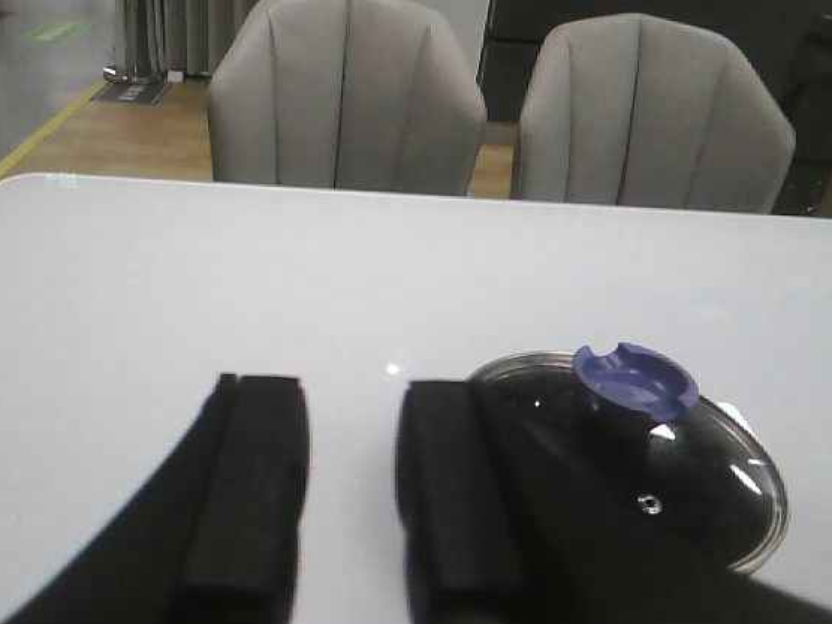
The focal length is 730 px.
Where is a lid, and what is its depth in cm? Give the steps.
Position in the image: (689, 467)
Endpoints: (550, 352), (778, 541)
Size in pixels = √((778 - 550)² + (541 - 352)²) = 296 px
Real size ≈ 15.8 cm
Distance from the camera = focal length × real size / size in pixels = 730 × 15.8 / 296 = 39.0 cm
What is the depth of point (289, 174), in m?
1.344
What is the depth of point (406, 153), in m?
1.322
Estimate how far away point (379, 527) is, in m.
0.441
